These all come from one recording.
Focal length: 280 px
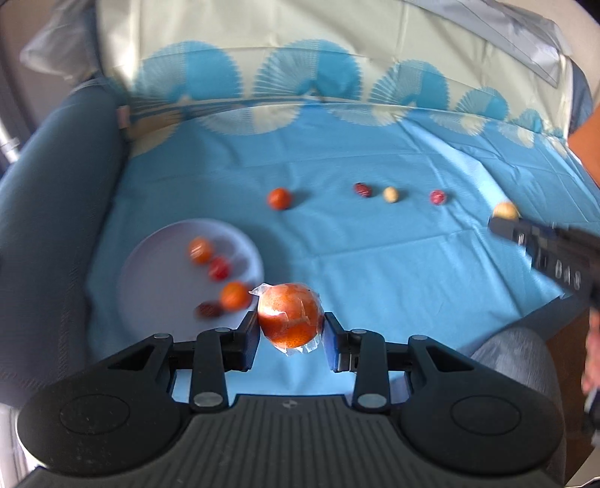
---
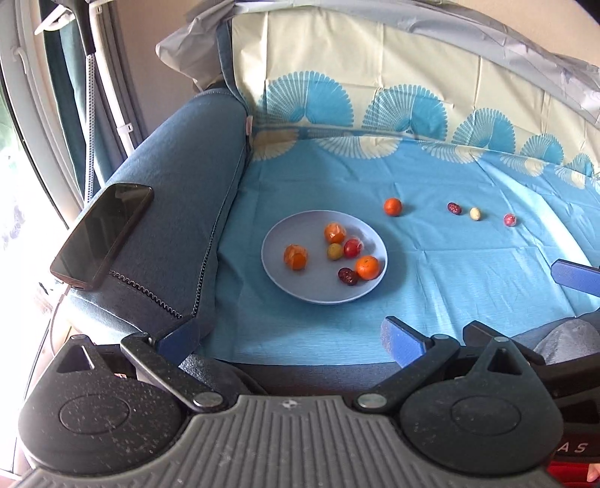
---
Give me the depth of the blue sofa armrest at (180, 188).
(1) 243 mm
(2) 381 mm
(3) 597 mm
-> (2)
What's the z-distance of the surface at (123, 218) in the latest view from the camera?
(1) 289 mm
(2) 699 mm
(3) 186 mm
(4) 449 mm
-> (1)
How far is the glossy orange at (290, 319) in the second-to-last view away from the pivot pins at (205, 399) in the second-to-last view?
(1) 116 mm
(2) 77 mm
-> (2)
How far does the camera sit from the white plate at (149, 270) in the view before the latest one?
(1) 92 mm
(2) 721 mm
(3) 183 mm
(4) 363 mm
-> (4)
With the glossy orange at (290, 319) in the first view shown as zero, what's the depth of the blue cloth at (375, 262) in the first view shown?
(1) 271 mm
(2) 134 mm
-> (1)
